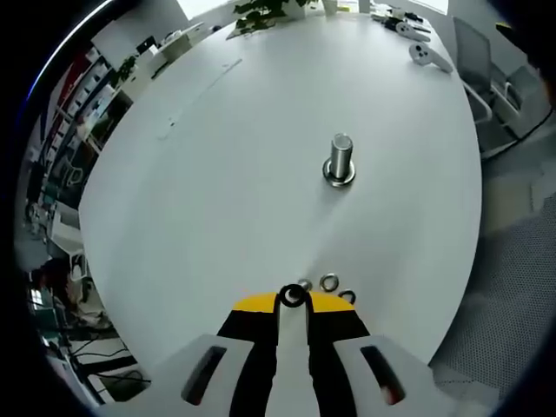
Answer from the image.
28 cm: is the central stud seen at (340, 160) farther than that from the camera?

no

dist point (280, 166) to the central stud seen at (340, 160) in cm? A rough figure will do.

9 cm

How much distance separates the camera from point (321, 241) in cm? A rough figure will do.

19 cm

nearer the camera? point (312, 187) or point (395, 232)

point (395, 232)

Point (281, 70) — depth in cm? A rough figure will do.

29 cm

